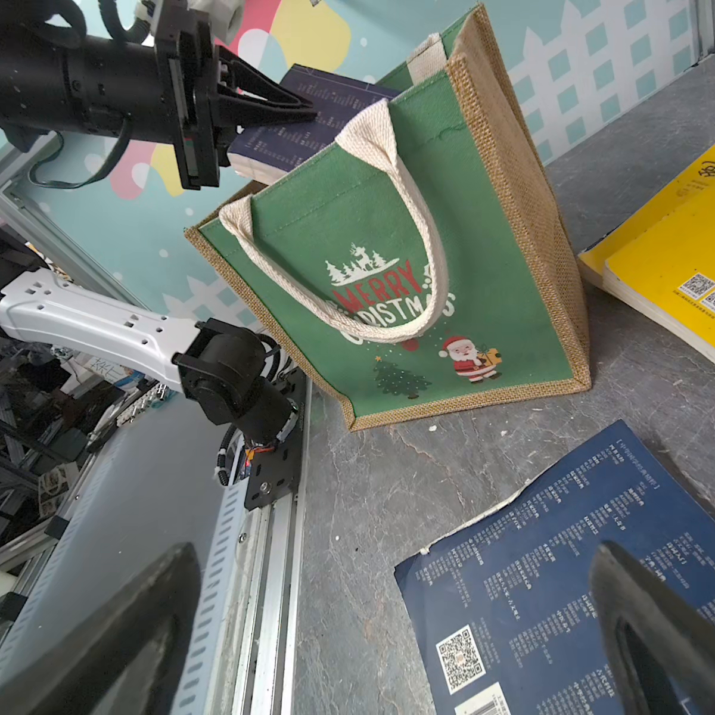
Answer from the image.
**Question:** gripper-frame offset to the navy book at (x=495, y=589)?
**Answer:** Go 61 millimetres right, 150 millimetres down and 97 millimetres forward.

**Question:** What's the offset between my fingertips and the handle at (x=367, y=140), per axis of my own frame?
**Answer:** 18 millimetres left, 83 millimetres up and 195 millimetres forward.

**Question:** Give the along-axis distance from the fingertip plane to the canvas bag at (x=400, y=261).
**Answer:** About 220 millimetres, forward only.

